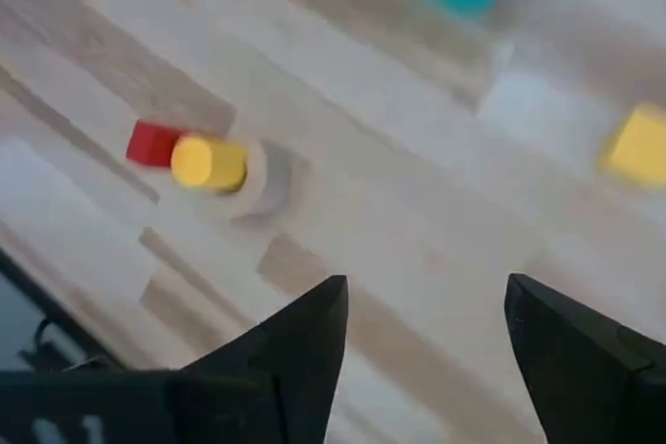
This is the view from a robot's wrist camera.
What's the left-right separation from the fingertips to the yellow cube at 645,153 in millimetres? 119 to the right
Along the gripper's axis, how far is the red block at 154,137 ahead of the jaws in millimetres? 137
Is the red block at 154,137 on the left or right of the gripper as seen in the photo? left
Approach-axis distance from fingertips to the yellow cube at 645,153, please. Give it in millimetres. 108
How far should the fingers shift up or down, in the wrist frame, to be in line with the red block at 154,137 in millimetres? 22 up
